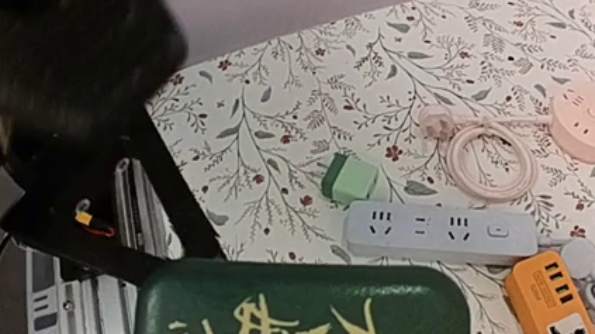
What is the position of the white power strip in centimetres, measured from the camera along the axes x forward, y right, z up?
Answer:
41.2, 8.1, -4.8
